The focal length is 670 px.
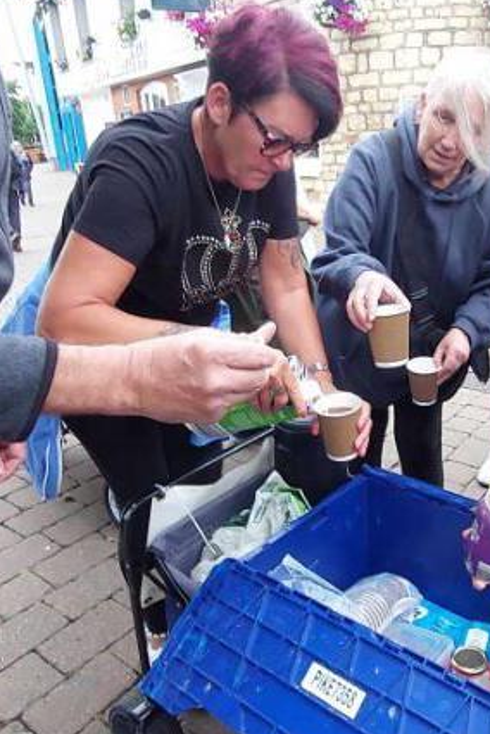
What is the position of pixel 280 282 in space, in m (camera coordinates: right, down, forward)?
(0.11, -0.27, 2.08)

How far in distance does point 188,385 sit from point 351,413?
0.69 m

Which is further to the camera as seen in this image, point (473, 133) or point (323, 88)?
point (473, 133)

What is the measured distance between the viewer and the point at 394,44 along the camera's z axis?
7.29 metres

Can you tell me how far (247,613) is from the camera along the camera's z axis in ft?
4.93

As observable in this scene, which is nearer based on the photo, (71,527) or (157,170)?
(157,170)

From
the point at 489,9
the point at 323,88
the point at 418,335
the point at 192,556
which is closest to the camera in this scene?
the point at 323,88

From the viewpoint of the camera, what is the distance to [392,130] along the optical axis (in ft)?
7.57

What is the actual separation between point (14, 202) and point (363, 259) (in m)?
5.59

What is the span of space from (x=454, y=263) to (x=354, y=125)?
6154 mm

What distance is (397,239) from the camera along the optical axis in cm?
230

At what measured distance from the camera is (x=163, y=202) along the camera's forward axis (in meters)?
1.65

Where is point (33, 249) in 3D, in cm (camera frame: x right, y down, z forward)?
(-303, -174, 1001)

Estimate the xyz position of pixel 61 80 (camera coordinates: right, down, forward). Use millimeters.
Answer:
(-6439, -10082, 23280)

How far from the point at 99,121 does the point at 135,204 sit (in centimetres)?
1929

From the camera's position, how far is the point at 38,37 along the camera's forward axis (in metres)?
25.3

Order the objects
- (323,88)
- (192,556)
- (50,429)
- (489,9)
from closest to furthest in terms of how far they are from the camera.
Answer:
(323,88), (192,556), (50,429), (489,9)

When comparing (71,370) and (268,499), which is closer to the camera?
(71,370)

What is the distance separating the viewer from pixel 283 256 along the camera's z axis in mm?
2058

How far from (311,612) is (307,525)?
0.37 meters

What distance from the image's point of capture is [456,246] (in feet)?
7.46

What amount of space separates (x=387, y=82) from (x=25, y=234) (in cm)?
678

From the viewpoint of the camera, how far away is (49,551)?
120 inches
